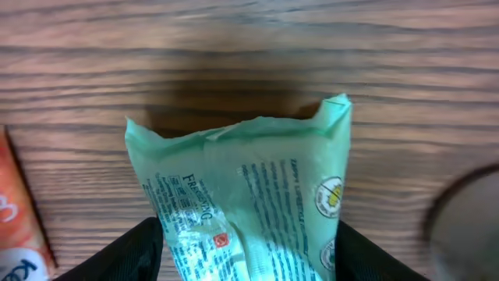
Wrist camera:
How long is a straight line from the fingertips to the packet at (26, 261), in cm? No need to be exact. Return JSON.
Answer: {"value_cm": 10}
